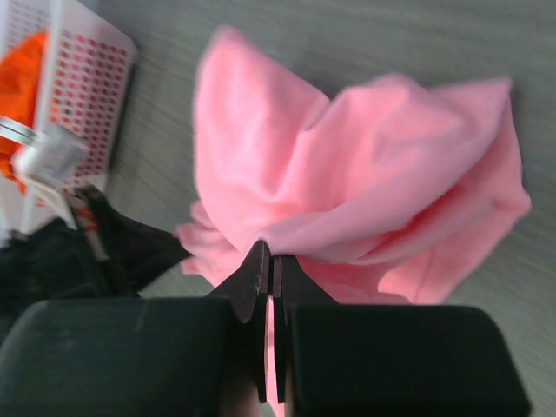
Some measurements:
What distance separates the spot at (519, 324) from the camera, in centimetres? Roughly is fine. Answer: 18cm
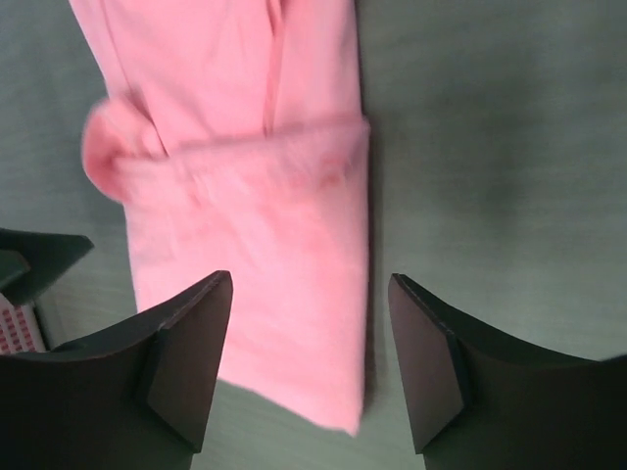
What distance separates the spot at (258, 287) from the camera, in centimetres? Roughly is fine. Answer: 24cm
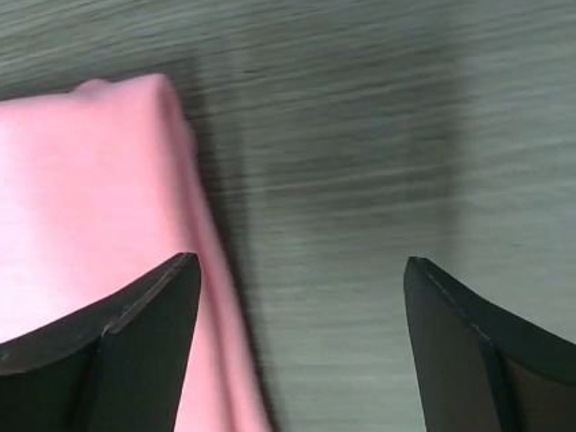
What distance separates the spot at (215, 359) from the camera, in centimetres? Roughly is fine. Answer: 18cm
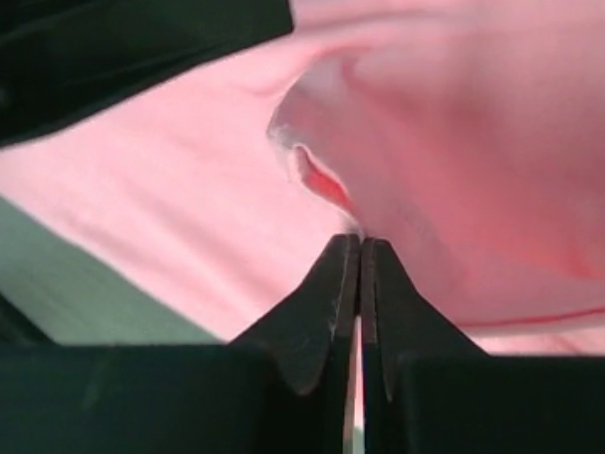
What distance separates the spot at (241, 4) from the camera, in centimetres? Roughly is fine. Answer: 17cm
